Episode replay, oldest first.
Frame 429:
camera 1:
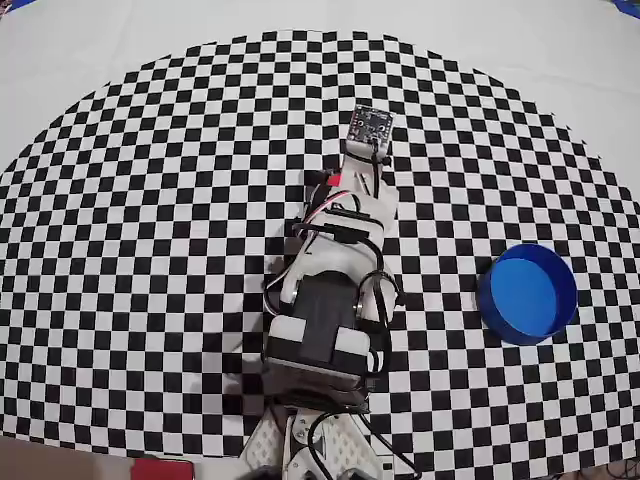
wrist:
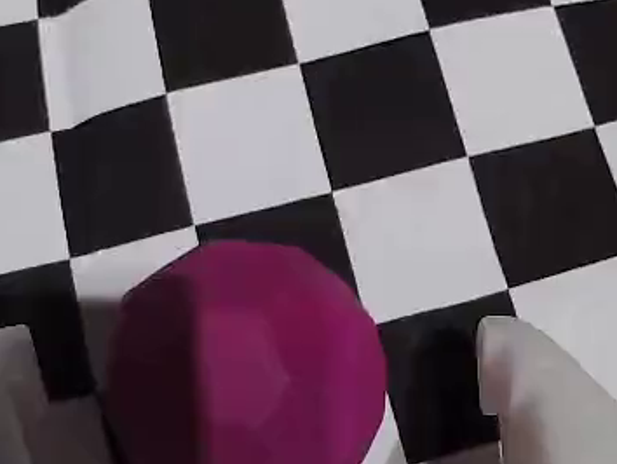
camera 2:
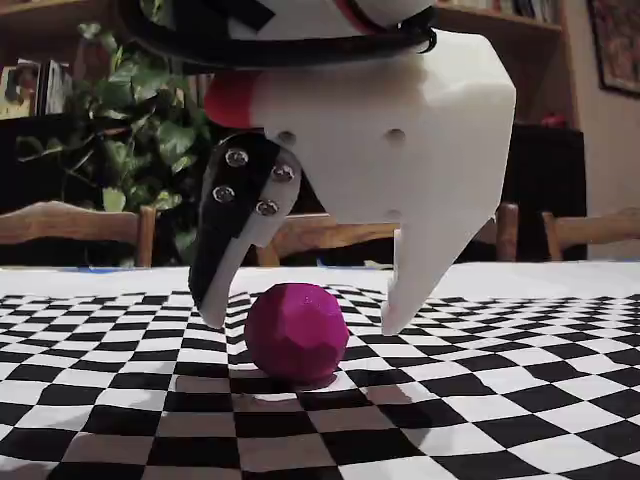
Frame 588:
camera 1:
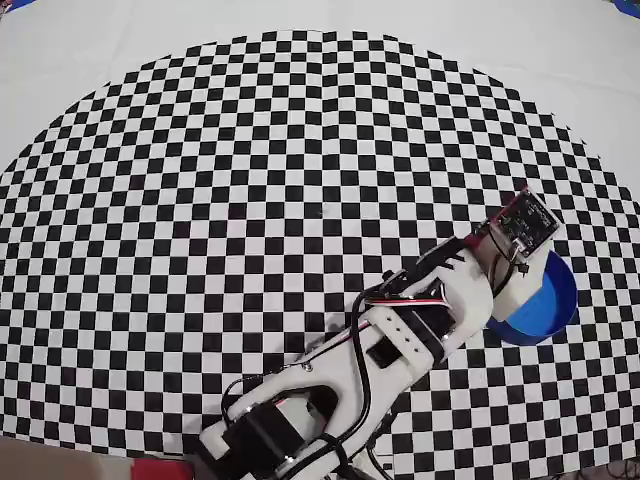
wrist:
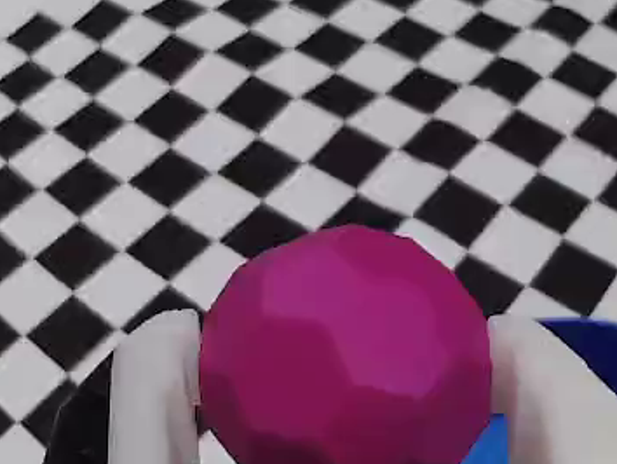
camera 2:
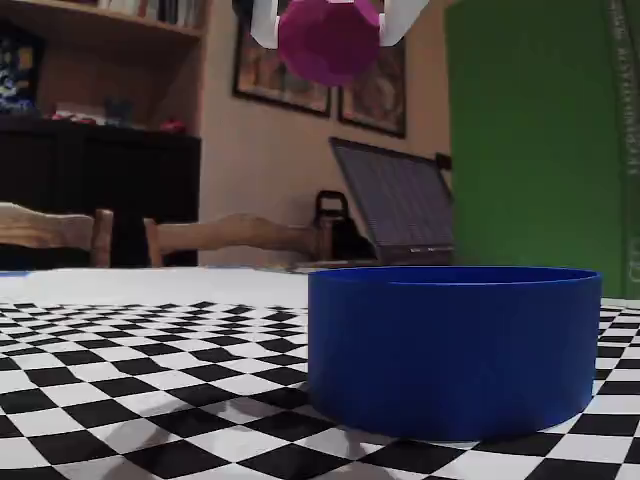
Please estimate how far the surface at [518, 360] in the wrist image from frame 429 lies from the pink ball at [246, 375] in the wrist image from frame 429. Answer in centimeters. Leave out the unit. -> 3.1
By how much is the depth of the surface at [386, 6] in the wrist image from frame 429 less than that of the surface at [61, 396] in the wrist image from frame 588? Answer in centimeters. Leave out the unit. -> 10.2
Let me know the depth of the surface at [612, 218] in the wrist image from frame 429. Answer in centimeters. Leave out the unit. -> 13.2
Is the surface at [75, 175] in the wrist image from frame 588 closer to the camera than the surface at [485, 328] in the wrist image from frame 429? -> no
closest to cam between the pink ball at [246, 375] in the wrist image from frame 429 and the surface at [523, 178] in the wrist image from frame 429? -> pink ball at [246, 375] in the wrist image from frame 429
